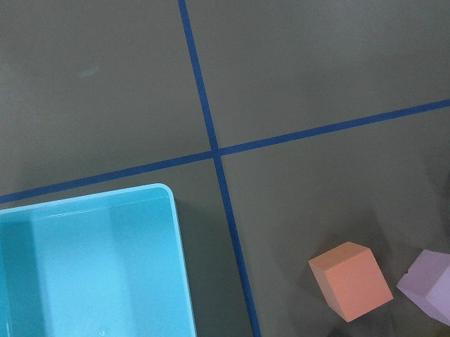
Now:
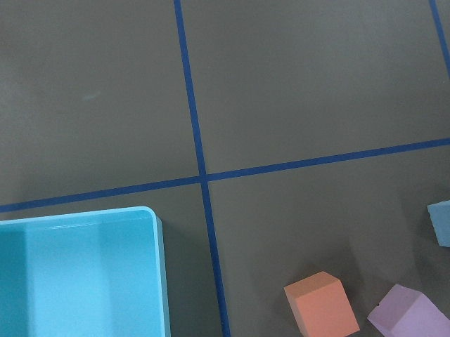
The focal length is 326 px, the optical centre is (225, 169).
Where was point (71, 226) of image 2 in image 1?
[80, 212]
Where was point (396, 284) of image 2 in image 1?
[425, 250]
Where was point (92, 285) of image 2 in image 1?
[107, 272]
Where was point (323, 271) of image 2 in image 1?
[348, 241]
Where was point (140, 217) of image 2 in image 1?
[155, 197]
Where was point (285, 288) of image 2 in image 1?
[309, 261]
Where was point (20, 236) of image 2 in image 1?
[27, 226]
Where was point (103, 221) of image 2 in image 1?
[113, 205]
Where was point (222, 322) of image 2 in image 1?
[246, 301]
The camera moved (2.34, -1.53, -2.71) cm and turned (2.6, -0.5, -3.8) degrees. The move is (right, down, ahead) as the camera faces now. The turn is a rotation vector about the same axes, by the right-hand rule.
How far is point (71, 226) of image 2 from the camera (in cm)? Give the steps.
Match in image 1: (80, 212)
Lens distortion: small
Without the rotation = (80, 212) rotated by (-2.6, 0.5, 3.8) degrees = (79, 217)
Disparity in y = 217 − 226 = -9 px, too small to triangulate
Depth ≈ 44.1 cm
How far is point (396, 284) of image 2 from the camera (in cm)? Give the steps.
Match in image 1: (425, 250)
Lens distortion: small
Without the rotation = (425, 250) rotated by (-2.6, 0.5, 3.8) degrees = (425, 280)
Disparity in x = 425 − 396 = 29 px
Pixels from centre = 425 − 225 = 200 px
Depth = (focal length × move right − pixels from centre × move ahead) ÷ disparity = (326 × 2.34 − 200 × (-2.71)) ÷ 29 = (762.84 − (-542)) ÷ 29 = 1304.84 ÷ 29 = 45.0 cm
